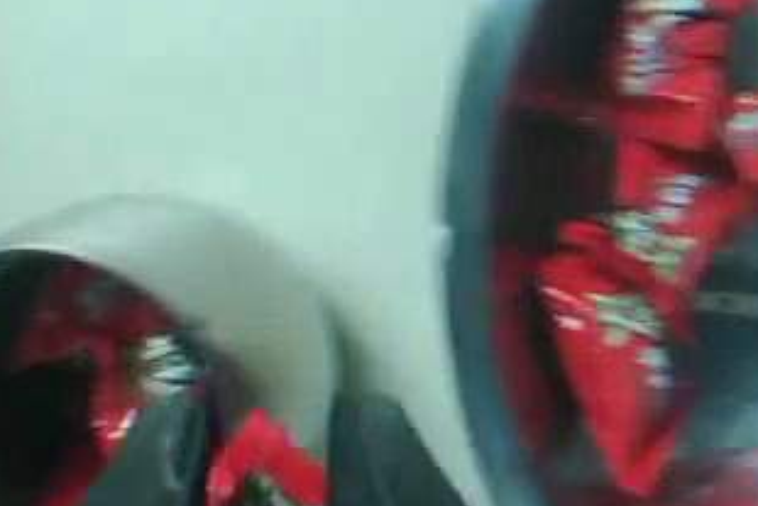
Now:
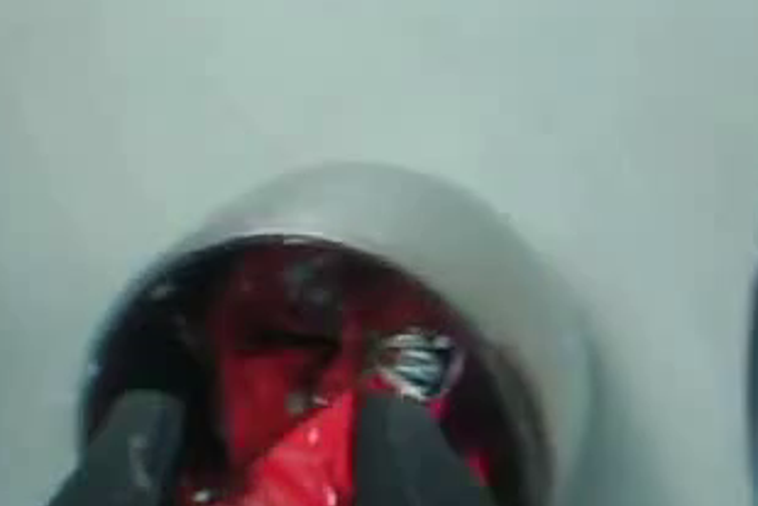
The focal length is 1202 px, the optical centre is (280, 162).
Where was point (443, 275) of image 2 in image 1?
[141, 269]
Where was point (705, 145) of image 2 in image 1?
[423, 148]
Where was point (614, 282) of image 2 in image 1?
[367, 277]
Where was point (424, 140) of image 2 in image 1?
[194, 174]
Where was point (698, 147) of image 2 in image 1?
[417, 151]
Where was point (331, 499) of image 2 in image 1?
on the gripper
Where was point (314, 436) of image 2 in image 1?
on the gripper
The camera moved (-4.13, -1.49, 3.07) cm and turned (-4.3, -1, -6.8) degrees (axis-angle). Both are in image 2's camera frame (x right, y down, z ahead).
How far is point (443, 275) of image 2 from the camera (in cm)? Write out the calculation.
Same point in image 1: (141, 269)
Lens distortion: small
With the camera's turn undone = (141, 269) rotated by (4.3, 1, 6.8) degrees = (156, 163)
Parallax in x = 156 - 443 = -287 px
Pixels from centre = 156 - 280 = -124 px
Depth = (focal length * move right - pixels from centre * move ahead) / parallax = (1202 * (-4.13) - (-124) * 3.07) / (-287) = (-4964.26 - (-380.68)) / (-287) = -4583.58 / (-287) = 16.0 cm
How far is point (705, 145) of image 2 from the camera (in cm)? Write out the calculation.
Same point in image 1: (423, 148)
Lens distortion: small
With the camera's turn undone = (423, 148) rotated by (4.3, 1, 6.8) degrees = (451, 76)
Parallax in x = 451 - 705 = -254 px
Pixels from centre = 451 - 280 = 171 px
Depth = (focal length * move right - pixels from centre * move ahead) / parallax = (1202 * (-4.13) - 171 * 3.07) / (-254) = (-4964.26 - 524.97) / (-254) = -5489.23 / (-254) = 21.6 cm
